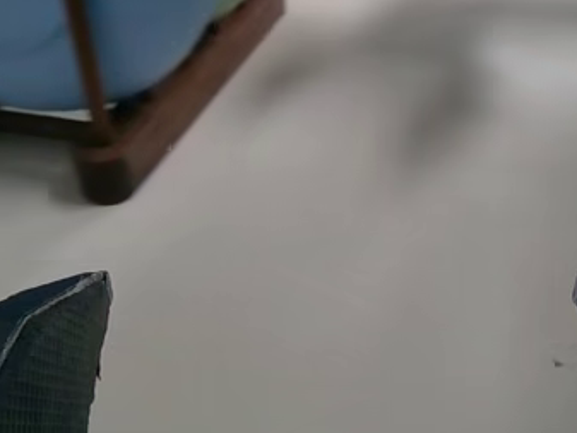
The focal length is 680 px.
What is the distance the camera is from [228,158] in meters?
0.28

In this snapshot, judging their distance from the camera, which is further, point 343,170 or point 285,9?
point 285,9

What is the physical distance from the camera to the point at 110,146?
10.15 inches

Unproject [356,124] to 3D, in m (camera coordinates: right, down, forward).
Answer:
(0.030, -0.041, 0.302)

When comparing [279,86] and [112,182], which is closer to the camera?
[112,182]

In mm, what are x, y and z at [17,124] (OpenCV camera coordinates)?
(-117, -40, 292)

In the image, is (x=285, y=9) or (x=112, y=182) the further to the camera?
(x=285, y=9)

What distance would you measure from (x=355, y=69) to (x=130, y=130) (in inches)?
5.21

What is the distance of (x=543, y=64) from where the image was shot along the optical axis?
34.7cm

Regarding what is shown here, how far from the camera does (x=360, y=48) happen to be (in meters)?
0.37

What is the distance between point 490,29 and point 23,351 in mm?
363

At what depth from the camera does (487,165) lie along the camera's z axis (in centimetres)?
27.3

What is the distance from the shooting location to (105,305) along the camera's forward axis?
0.10 metres

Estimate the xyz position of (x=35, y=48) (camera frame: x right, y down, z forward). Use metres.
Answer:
(-0.095, -0.063, 0.253)

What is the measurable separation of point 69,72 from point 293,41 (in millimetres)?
154

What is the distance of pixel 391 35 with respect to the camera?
0.38 metres

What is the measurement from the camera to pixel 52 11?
23.8 centimetres

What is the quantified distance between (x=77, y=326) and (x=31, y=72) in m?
0.20

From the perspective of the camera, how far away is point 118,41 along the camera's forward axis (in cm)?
24.3

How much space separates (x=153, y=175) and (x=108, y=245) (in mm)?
45

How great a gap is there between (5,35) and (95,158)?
57 mm
